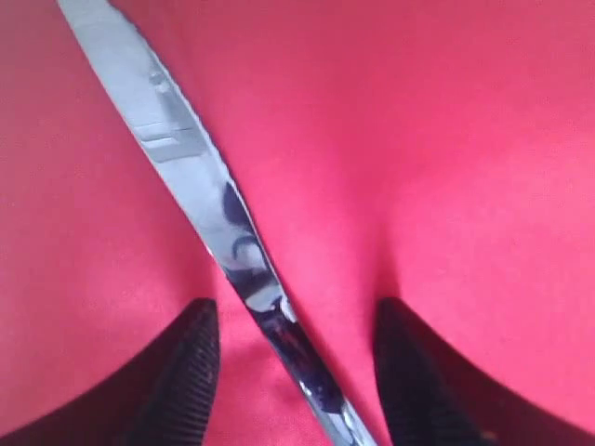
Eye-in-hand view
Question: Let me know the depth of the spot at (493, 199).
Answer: It's 12 cm away.

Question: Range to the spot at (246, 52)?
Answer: It's roughly 12 cm from the lens.

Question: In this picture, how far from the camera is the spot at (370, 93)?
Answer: Its depth is about 11 cm.

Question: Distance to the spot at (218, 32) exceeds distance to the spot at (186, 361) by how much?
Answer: 3 cm farther.

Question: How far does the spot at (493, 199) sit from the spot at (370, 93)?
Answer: It's about 4 cm.

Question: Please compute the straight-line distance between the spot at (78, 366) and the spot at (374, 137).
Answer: It comes to 10 cm.

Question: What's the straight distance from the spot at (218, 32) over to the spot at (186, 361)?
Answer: Best guess: 8 cm.

